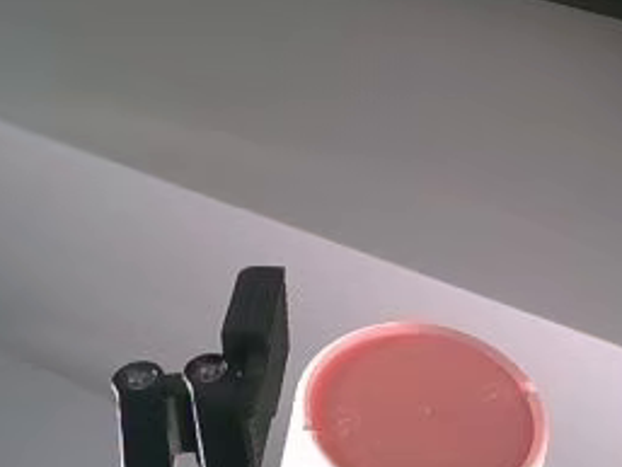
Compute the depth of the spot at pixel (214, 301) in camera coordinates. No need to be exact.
94 centimeters

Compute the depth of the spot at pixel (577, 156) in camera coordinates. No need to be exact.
79 centimeters

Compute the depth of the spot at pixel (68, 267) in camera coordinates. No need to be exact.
106 centimeters

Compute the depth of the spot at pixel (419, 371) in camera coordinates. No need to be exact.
20 centimeters

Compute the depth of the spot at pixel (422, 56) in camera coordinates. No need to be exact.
91 centimeters

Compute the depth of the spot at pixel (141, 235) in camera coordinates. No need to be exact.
92 centimeters

